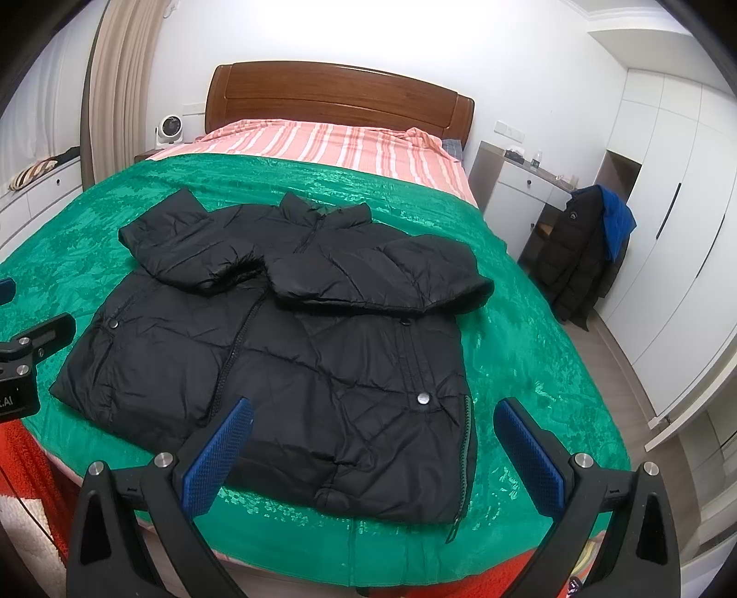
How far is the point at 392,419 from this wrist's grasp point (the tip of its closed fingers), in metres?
0.14

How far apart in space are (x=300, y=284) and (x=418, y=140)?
1554 millimetres

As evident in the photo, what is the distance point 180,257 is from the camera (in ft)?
1.09

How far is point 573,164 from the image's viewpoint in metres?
1.60

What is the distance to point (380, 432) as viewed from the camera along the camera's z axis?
0.24 meters

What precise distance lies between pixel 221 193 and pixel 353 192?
1.264ft

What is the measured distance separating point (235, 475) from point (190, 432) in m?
0.05

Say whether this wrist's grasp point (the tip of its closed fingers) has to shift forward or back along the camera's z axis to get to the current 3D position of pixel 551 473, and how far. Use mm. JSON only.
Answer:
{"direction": "back", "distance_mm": 70}

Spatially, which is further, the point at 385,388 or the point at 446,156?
the point at 446,156

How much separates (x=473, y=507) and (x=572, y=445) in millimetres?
181

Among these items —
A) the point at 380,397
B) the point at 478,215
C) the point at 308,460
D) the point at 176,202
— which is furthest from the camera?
the point at 478,215

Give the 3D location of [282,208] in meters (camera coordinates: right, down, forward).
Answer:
(-0.177, -0.212, 0.516)

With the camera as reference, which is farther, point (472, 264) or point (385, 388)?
point (472, 264)

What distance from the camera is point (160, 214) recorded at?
36.6cm

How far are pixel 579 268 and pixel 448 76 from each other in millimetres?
1452

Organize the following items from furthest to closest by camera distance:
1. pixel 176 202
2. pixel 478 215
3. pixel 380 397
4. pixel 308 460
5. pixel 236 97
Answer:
pixel 236 97 > pixel 478 215 > pixel 176 202 > pixel 380 397 > pixel 308 460

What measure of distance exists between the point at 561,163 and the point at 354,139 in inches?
63.38

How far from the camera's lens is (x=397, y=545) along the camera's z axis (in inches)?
7.28

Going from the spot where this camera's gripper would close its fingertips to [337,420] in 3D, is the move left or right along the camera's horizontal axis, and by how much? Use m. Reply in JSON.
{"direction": "left", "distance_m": 0.032}

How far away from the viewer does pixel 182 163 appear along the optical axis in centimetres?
78.9

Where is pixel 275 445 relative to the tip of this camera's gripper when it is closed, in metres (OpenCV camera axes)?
(-0.080, 0.070, 0.077)

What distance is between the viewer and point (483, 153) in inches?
61.99

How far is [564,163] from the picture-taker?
1.61 m

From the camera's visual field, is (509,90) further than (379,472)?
Yes

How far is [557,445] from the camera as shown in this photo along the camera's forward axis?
2.69 inches

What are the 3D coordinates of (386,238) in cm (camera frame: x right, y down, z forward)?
(2.8, -14.6, 52.6)

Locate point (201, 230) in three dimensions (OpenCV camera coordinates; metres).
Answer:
(-0.273, -0.137, 0.384)
